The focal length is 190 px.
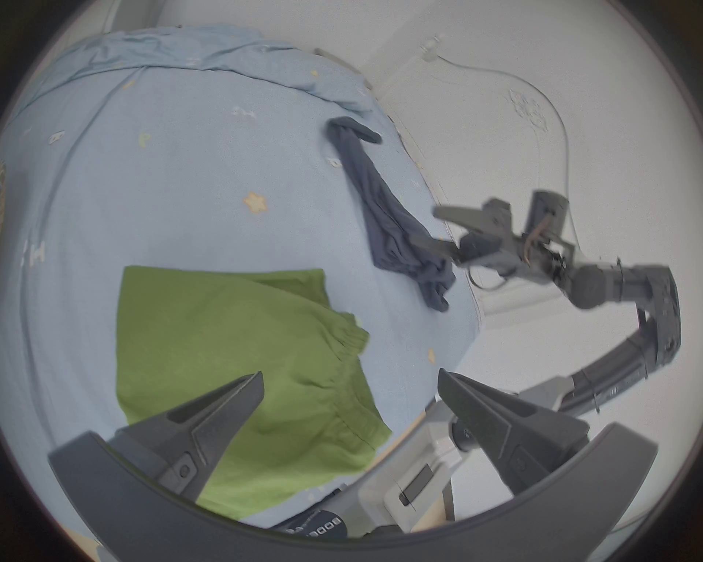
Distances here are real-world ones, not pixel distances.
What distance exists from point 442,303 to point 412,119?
94.5 cm

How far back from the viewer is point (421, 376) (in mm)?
353

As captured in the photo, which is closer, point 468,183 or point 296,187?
point 296,187

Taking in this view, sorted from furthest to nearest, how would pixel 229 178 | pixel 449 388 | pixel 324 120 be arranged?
pixel 324 120 > pixel 229 178 > pixel 449 388

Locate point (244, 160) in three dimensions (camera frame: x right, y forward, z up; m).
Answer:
(-0.174, 0.251, 0.197)

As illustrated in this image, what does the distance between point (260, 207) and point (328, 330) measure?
0.662 feet

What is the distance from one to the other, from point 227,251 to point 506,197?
857mm

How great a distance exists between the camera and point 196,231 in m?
0.185

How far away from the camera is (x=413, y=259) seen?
372mm

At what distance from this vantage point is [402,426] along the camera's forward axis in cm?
28.5

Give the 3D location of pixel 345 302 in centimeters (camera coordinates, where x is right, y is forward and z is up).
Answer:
(-0.9, 29.2, -3.2)

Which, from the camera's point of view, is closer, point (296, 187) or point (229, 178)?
point (229, 178)

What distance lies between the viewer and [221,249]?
0.200 metres

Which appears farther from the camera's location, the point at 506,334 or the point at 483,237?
the point at 506,334

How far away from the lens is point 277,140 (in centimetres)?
30.6

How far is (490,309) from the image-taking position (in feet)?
2.142

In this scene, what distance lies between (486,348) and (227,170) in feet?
3.088

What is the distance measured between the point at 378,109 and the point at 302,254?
3.247ft

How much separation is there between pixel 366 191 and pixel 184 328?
1.263ft

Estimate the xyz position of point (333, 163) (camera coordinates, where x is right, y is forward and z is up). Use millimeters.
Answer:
(-41, 383, 266)

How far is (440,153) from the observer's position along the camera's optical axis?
705 millimetres

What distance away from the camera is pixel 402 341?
1.140 feet

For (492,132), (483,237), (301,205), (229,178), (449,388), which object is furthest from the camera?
(492,132)
